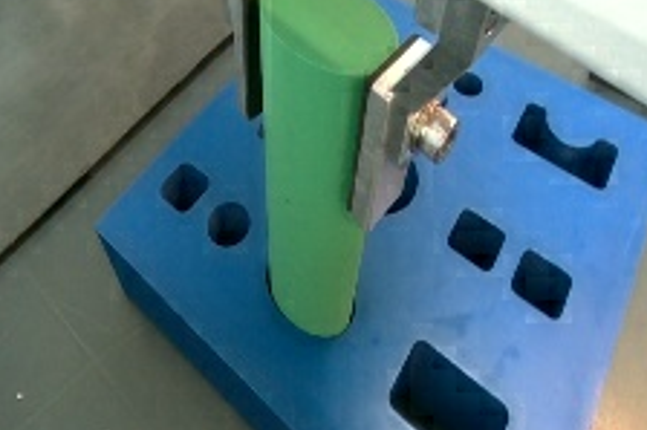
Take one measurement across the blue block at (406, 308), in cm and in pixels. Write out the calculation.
Real size: about 24.1 cm
Endpoints: (103, 221), (608, 366)
Size in pixels = sqrt((608 - 103)^2 + (366 - 221)^2) = 525 px
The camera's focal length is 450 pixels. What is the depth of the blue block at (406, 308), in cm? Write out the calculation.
Depth = focal length * real size / size in pixels = 450 * 24.1 / 525 = 20.7 cm
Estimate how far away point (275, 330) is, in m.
0.203
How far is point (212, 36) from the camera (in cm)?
37.7
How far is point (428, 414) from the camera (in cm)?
22.5
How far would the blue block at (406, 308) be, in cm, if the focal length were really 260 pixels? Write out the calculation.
Depth = focal length * real size / size in pixels = 260 * 24.1 / 525 = 11.9 cm
